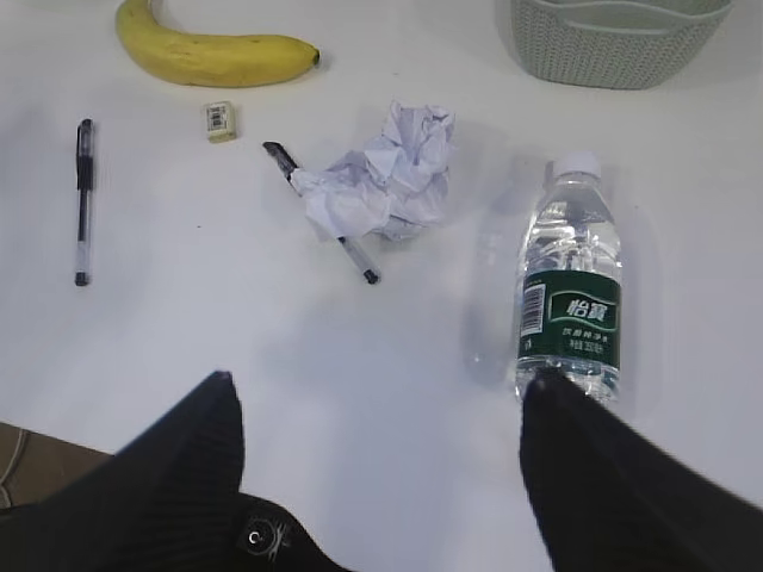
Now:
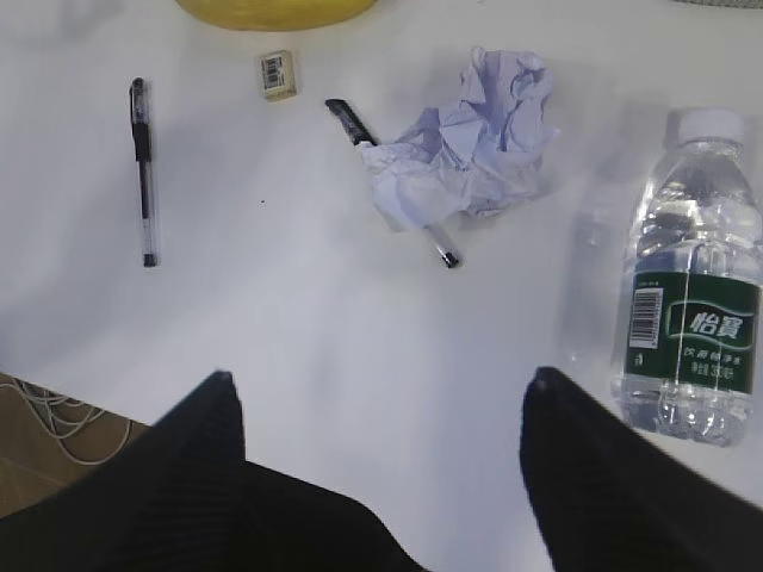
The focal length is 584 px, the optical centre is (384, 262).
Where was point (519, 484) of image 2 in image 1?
[430, 474]
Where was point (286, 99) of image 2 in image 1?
[227, 142]
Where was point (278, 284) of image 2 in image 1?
[209, 300]
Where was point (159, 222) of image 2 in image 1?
[94, 243]
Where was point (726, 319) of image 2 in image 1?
[594, 306]
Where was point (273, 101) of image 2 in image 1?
[215, 143]
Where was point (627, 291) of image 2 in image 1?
[519, 301]
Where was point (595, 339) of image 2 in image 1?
[494, 342]
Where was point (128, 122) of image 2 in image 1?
[72, 156]
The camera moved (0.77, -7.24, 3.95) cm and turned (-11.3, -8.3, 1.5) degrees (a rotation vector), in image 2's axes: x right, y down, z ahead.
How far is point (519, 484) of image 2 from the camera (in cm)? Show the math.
Same point in image 1: (430, 474)
Lens distortion: small
With the camera's turn undone = (430, 474) rotated by (11.3, 8.3, -1.5) degrees = (516, 352)
Disparity in y = 352 - 484 = -132 px
Pixels from centre = 352 - 262 = 90 px
Depth = (focal length * move down - pixels from centre * move ahead) / disparity = (584 * (-7.24) - 90 * 3.95) / (-132) = (-4228.16 - 355.5) / (-132) = -4583.66 / (-132) = 34.7 cm
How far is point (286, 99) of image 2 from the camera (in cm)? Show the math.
Same point in image 1: (227, 142)
Lens distortion: small
With the camera's turn undone = (227, 142) rotated by (11.3, 8.3, -1.5) degrees = (304, 24)
Disparity in y = 24 - 99 = -75 px
Pixels from centre = 24 - 262 = -238 px
Depth = (focal length * move down - pixels from centre * move ahead) / disparity = (584 * (-7.24) - (-238) * 3.95) / (-75) = (-4228.16 - (-940.1)) / (-75) = -3288.06 / (-75) = 43.8 cm
